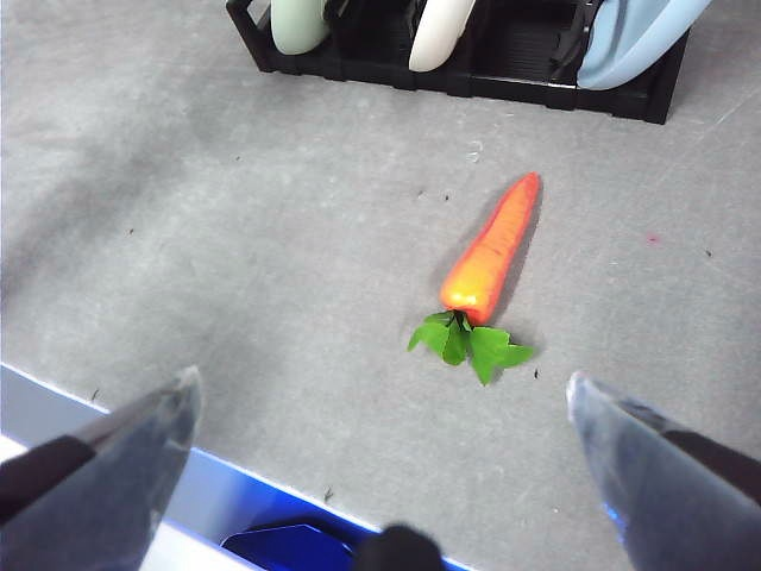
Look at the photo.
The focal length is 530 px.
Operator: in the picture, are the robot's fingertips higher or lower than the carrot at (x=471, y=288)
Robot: The robot's fingertips are lower in the picture.
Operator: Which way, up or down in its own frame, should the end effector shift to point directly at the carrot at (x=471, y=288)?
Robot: Go down.
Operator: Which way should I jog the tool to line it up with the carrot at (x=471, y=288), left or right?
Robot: Right, no doubt.
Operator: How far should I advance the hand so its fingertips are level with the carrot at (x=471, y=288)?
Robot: 0.224 metres along the approach axis.
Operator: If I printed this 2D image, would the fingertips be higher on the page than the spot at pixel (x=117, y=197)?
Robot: No.
